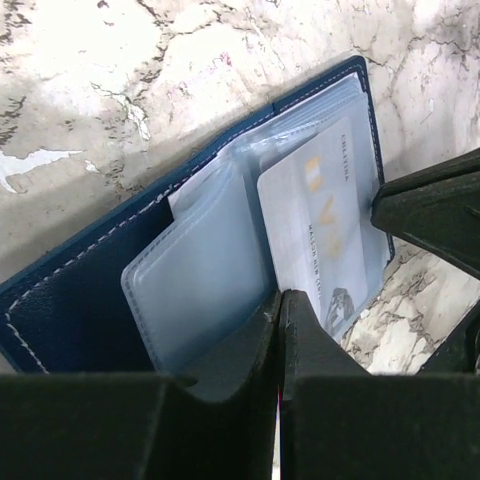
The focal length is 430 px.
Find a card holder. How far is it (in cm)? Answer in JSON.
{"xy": [196, 282], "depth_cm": 12.5}
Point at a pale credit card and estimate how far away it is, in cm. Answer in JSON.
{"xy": [308, 185], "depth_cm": 15.8}
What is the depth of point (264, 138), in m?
0.143
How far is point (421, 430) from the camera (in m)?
0.031
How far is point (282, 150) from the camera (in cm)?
14.8
